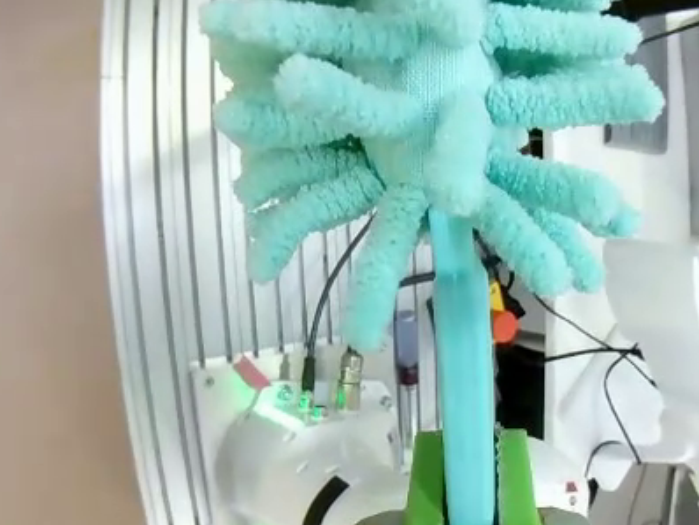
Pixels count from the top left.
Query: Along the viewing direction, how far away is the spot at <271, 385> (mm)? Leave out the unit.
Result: 658
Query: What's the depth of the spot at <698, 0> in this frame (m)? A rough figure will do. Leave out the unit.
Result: 0.32
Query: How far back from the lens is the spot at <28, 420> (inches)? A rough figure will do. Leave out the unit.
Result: 17
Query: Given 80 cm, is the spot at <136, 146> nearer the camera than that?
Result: yes
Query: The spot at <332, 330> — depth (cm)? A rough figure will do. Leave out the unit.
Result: 71
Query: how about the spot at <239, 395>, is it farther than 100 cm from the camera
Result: no
